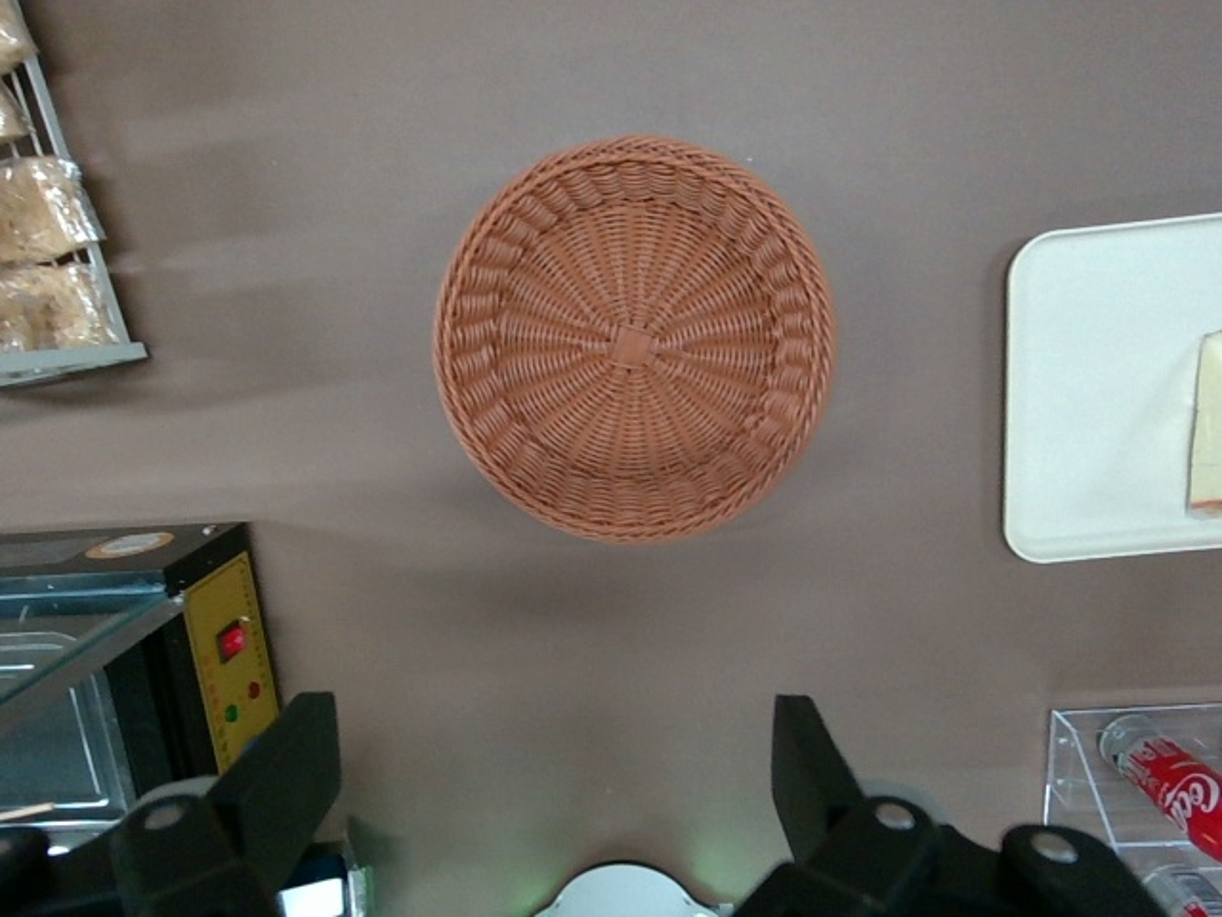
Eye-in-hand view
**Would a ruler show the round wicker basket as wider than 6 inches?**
yes

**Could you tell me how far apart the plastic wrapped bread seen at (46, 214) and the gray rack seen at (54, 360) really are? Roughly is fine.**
4 inches

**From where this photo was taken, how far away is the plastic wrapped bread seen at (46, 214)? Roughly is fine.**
21 inches

